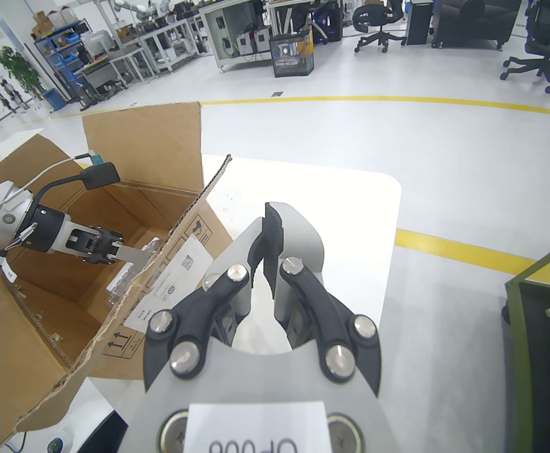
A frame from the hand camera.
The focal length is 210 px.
Query: Pixel (429, 208) or pixel (441, 272): which one is nearer the camera?
[A] pixel (429, 208)
[B] pixel (441, 272)
Result: [B]
Query: Estimate the real-world distance between pixel (342, 408) and pixel (418, 8).
[A] 3.7 meters
[B] 7.6 meters
Result: [A]
Query: how far is pixel (62, 110) from pixel (136, 98) in real life
[A] 1.4 meters
[B] 2.5 meters
Result: [B]
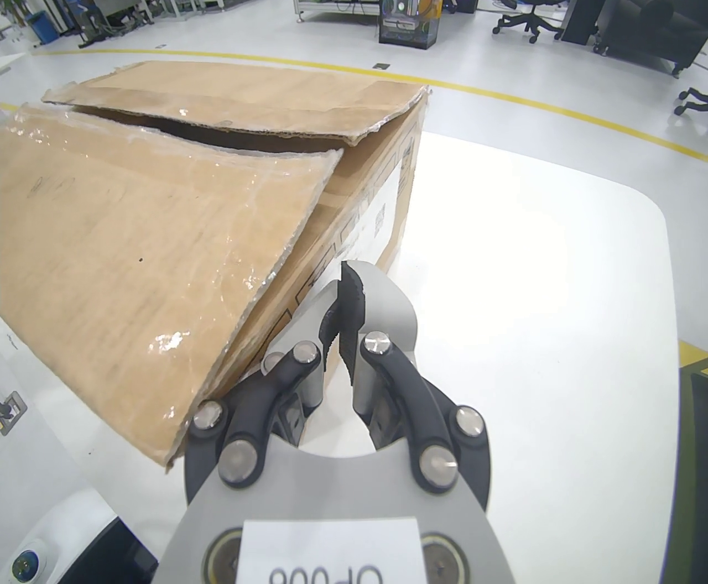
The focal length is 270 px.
Query: Pixel (541, 197) or pixel (273, 38): which one is nearer the camera?
[A] pixel (541, 197)
[B] pixel (273, 38)
Result: [A]
Query: Estimate the real-world distance between pixel (500, 29) and pixel (273, 38).
[A] 2.2 meters
[B] 4.7 meters
[C] 1.0 meters
[D] 10.1 meters
Result: [A]
Query: how far is pixel (576, 38) from pixel (582, 107) in real life
[A] 1.4 meters
[B] 2.7 meters
Result: [A]
